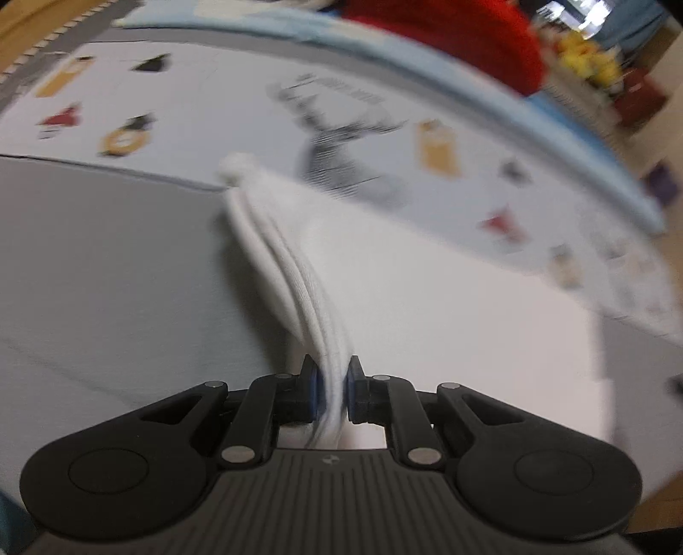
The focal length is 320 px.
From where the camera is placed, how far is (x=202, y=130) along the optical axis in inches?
12.33

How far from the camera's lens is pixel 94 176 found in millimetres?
250

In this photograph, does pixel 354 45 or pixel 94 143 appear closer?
pixel 94 143

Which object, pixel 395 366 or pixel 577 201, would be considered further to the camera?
pixel 577 201

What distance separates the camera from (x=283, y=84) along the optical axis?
392 millimetres

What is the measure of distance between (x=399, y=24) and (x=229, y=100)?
541 mm

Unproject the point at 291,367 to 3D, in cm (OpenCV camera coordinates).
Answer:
(-3.2, 6.1, 23.3)

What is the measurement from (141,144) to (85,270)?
0.160 metres

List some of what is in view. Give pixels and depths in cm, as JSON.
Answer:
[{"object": "grey bed sheet", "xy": [107, 265], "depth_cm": 22.4}, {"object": "layered folds", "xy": [295, 265], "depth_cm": 17.9}, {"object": "white garment", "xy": [427, 299], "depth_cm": 30.0}]

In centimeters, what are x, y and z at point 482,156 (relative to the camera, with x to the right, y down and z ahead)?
(25.1, -21.9, 46.1)

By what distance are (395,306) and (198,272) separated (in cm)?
17.6

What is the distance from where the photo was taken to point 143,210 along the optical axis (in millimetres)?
254

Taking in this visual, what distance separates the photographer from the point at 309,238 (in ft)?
0.956

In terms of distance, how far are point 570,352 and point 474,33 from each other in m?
0.736

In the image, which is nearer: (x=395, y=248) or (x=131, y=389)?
(x=131, y=389)

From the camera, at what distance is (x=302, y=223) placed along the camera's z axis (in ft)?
0.970

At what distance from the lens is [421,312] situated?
0.292m

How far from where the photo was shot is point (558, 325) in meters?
0.339
